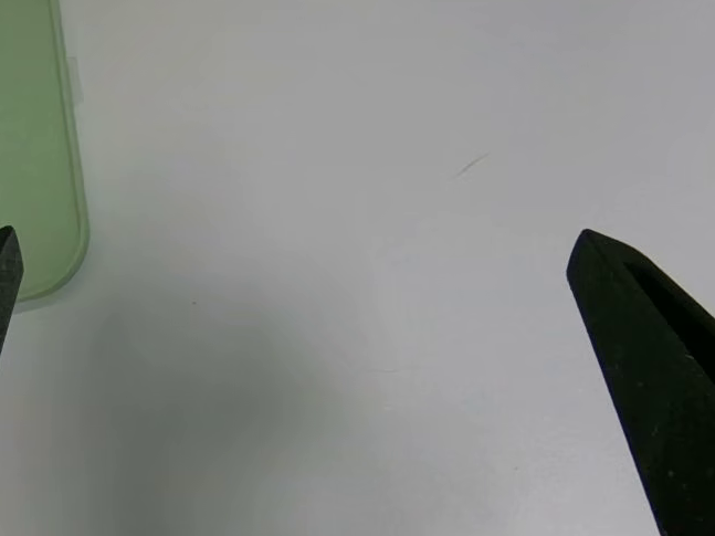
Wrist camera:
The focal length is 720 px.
Q1. Estimate, in the real 3D scene, the distance from point (x=692, y=84) to point (x=114, y=191). (in cm)
A1. That's roughly 30cm.

Q2. Estimate, in the real 3D scene, the distance from point (x=364, y=228) to point (x=112, y=272). (in cm)
A2. That's roughly 13cm.

Q3. Estimate, in the real 3D scene, the distance from point (x=107, y=456) to point (x=714, y=426). (in cm)
A3. That's roughly 31cm.

Q4. Quick one: depth of point (x=379, y=52) in cm?
A4. Depth: 39cm.

Q5. Give me the range from the camera to point (x=114, y=191). (in cm)
A5. Its depth is about 37cm.

Q6. How far into the scene is point (x=714, y=426), counting from the camera in cm?
A6. Depth: 9cm.

